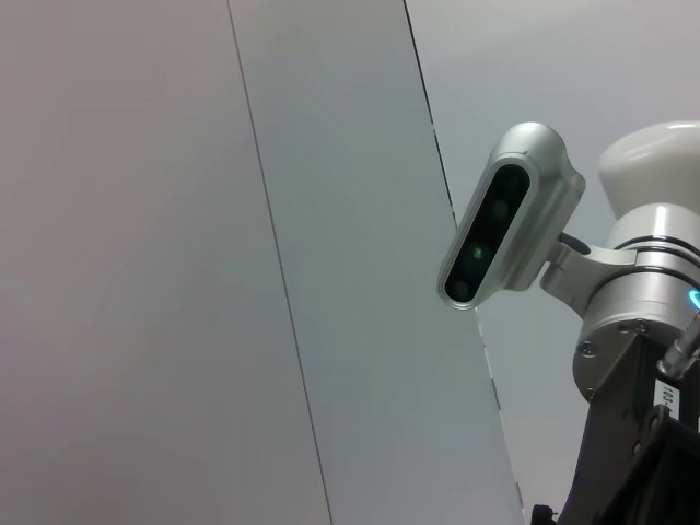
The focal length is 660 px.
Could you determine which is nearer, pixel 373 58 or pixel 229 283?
pixel 229 283

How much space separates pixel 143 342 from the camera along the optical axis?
518mm

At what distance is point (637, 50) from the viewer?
30.48 inches

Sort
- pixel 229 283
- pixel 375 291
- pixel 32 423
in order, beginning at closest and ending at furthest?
pixel 32 423 < pixel 229 283 < pixel 375 291

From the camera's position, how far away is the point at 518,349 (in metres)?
0.912

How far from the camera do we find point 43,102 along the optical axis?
0.499 m

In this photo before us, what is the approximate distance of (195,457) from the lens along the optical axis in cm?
53.2

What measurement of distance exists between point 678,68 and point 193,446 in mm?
652

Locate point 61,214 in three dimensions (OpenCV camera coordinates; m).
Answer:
(-0.205, -0.037, 0.490)

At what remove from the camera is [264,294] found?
0.632 metres

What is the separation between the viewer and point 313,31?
2.589 ft

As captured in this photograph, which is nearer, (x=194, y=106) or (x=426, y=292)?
(x=194, y=106)

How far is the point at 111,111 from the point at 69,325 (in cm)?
18.2

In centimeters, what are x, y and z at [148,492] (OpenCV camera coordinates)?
(-14.3, 16.7, 49.4)

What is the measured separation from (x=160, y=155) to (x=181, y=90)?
7.6cm

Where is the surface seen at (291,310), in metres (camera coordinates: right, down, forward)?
(-0.051, 0.045, 0.662)

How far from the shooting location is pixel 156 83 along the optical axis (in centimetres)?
58.9

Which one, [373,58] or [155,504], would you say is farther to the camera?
[373,58]

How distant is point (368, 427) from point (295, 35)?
446 mm

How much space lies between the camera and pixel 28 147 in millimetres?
482

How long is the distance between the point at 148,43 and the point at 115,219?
0.573 feet

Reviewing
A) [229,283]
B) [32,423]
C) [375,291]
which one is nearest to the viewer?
[32,423]

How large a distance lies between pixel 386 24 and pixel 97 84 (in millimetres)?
490
